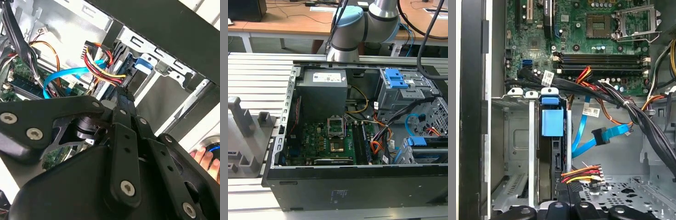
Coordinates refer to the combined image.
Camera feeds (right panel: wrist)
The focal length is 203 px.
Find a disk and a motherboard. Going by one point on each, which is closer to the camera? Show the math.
Disk: pixel (551, 123), depth ≈ 20.0 cm
Motherboard: pixel (586, 19), depth ≈ 34.4 cm
Comparison: 20.0 < 34.4
Closer: disk
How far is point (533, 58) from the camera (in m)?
0.341
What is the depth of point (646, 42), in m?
0.342
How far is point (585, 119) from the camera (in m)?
0.303
